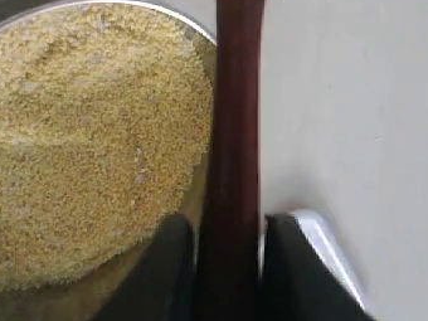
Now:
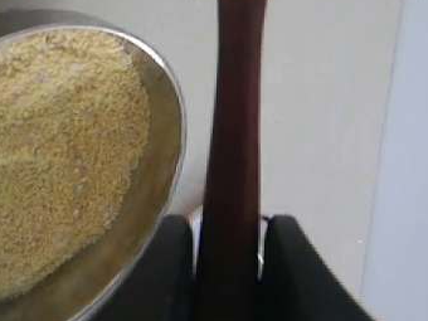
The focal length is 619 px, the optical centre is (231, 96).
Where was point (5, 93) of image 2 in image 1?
[61, 71]
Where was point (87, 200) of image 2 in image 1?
[145, 192]
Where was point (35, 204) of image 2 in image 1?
[91, 189]
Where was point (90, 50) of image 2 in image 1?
[148, 33]
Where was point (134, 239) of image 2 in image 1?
hidden
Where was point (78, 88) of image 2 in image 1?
[139, 74]
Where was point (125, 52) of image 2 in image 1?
[186, 37]
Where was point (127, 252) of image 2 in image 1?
hidden
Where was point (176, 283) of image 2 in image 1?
on the gripper
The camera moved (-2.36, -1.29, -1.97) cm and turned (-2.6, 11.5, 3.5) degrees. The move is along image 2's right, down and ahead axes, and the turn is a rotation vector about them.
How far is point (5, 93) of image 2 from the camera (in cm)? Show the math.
Same point in image 1: (61, 71)
Lens distortion: small
With the camera's turn undone = (61, 71) rotated by (2.6, -11.5, -3.5) degrees = (-85, 55)
Parallax in x = -85 - 5 = -90 px
Pixels from centre = -85 - 231 = -316 px
Depth = (focal length * move right - pixels from centre * move ahead) / parallax = (619 * (-2.36) - (-316) * (-1.97)) / (-90) = (-1460.84 - 622.52) / (-90) = -2083.36 / (-90) = 23.1 cm
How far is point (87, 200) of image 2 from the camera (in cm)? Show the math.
Same point in image 1: (145, 192)
Lens distortion: small
With the camera's turn undone = (145, 192) rotated by (2.6, -11.5, -3.5) degrees = (20, 177)
Parallax in x = 20 - 87 = -67 px
Pixels from centre = 20 - 231 = -211 px
Depth = (focal length * move right - pixels from centre * move ahead) / parallax = (619 * (-2.36) - (-211) * (-1.97)) / (-67) = (-1460.84 - 415.67) / (-67) = -1876.51 / (-67) = 28.0 cm
